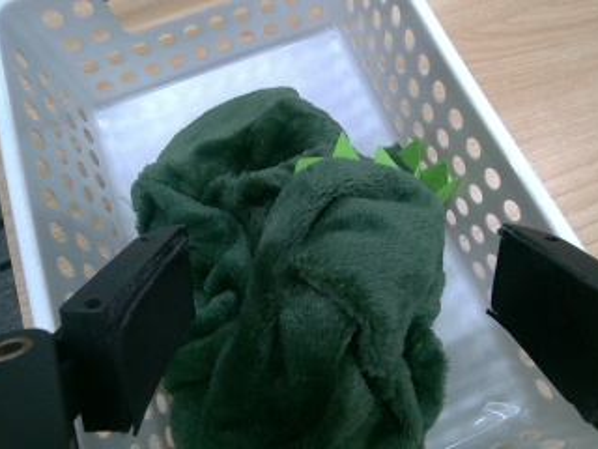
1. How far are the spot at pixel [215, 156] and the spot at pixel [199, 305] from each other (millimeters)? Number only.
68
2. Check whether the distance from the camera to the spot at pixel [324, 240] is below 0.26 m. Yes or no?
yes
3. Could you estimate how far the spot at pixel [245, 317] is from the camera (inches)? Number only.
4.8
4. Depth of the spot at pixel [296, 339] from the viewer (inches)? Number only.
4.2
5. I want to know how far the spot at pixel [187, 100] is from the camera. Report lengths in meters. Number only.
0.237
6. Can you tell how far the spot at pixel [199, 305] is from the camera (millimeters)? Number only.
167
